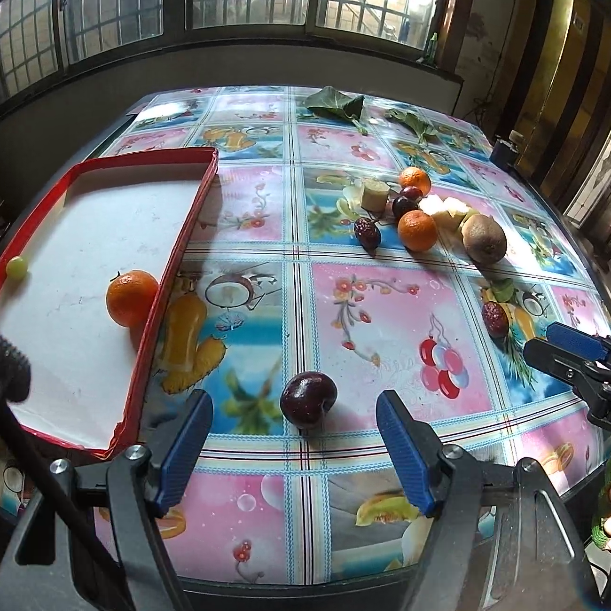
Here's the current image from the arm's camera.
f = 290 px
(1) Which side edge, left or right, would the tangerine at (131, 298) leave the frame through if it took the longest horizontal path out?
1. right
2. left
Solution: 1. right
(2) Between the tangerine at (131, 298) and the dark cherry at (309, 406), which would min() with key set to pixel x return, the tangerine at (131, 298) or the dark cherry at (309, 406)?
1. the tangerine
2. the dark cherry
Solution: 1. the tangerine
